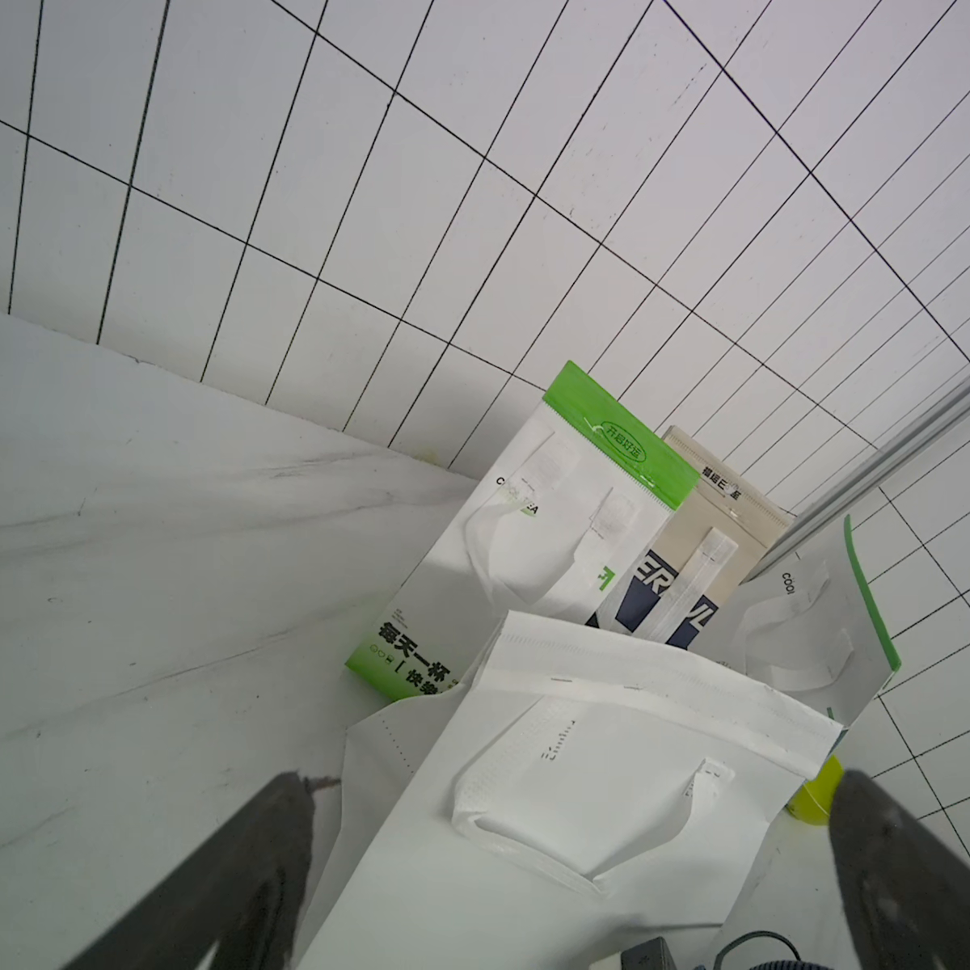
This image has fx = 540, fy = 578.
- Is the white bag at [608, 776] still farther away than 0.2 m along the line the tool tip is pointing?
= No
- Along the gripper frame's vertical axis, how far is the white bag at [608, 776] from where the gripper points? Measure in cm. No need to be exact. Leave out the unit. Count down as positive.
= 16
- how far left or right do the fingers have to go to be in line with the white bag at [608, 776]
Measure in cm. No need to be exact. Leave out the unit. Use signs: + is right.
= 3
